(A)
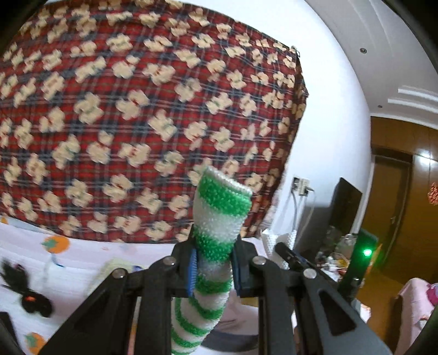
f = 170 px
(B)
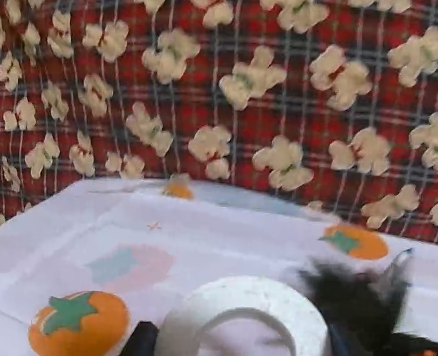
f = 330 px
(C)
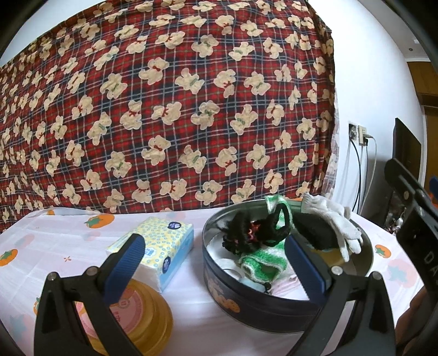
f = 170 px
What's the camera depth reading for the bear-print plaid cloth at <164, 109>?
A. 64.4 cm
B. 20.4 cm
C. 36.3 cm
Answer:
C
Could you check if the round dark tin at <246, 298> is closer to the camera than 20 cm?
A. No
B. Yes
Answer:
B
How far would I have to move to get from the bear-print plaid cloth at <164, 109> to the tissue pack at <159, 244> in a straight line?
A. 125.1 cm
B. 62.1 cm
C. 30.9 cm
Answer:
C
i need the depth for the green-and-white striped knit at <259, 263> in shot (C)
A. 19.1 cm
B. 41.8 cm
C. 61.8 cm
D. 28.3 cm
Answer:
A
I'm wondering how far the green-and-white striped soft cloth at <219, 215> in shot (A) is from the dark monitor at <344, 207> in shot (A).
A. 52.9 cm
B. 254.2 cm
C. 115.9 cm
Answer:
C
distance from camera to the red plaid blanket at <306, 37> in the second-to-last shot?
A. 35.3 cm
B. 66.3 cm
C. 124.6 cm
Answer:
A
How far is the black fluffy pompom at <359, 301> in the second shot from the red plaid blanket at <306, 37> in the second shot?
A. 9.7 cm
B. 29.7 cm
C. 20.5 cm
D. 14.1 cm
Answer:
B
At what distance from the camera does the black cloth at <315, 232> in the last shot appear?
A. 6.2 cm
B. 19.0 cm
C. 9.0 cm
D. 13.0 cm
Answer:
B
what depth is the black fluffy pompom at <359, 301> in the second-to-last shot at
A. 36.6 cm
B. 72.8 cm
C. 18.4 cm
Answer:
C
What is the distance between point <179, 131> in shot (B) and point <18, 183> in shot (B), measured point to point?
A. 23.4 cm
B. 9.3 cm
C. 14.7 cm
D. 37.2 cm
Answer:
D
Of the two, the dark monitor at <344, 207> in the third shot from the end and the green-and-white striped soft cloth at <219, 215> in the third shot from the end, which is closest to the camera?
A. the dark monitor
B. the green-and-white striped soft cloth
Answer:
B
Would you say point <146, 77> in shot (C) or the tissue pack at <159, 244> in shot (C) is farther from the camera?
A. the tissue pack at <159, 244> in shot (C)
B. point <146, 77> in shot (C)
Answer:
B
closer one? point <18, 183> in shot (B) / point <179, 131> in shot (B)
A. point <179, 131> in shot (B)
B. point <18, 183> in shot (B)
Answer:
A
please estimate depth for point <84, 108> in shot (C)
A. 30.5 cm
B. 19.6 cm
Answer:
A
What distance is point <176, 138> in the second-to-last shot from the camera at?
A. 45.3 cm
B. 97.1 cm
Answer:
A
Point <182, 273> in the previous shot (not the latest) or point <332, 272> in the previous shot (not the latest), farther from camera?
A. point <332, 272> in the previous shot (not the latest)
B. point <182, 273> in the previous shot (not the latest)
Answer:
B
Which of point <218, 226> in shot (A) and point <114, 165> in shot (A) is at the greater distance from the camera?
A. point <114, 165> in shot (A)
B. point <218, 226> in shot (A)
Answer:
A
